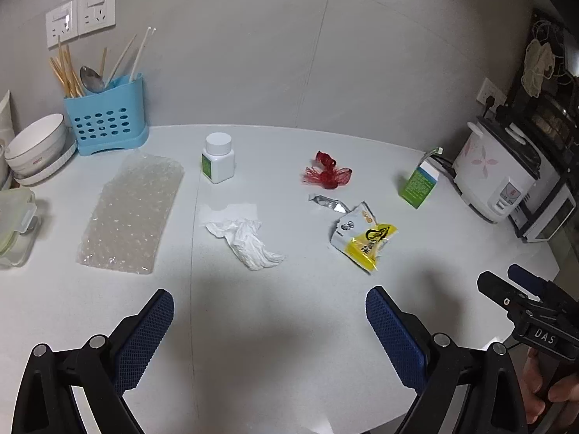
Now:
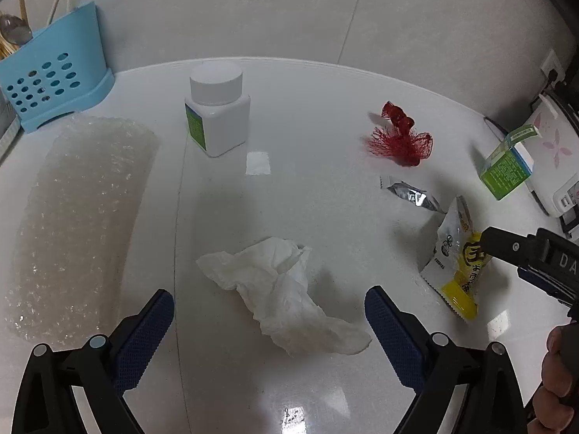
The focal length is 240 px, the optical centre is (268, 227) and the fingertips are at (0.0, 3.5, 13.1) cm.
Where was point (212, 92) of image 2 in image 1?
[216, 149]
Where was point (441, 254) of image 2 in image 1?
[341, 229]
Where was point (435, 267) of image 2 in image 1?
[337, 237]
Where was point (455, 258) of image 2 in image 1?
[354, 233]
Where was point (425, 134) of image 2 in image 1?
[347, 169]
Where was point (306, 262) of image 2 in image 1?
[258, 226]
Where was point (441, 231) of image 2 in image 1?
[344, 218]
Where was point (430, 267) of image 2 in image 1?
[335, 237]
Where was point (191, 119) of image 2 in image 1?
[204, 162]
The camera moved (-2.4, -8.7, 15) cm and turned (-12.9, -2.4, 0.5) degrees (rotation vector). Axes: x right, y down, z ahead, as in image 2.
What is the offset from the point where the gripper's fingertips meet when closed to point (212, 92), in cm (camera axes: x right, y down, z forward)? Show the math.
Match in image 1: (216, 149)
Lens distortion: too large to triangulate
Estimated depth ≈ 13.6 cm
Right of the camera ≈ -3.6 cm
Down from the camera ≈ -8.8 cm
Offset = (right, down, depth) - fingertips = (-3.6, -8.8, 13.6) - (0.0, 3.5, 13.1) = (-3.6, -12.3, 0.5) cm
Would the fingertips close on that exact spot? no
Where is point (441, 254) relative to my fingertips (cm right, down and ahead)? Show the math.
Match in image 1: (341, 229)
Lens distortion: too large to triangulate
Estimated depth ≈ 14.8 cm
Right of the camera ≈ 13.3 cm
Down from the camera ≈ 2.1 cm
Offset = (right, down, depth) - fingertips = (13.3, 2.1, 14.8) - (0.0, 3.5, 13.1) = (13.3, -1.4, 1.7) cm
Would the fingertips close on that exact spot? no
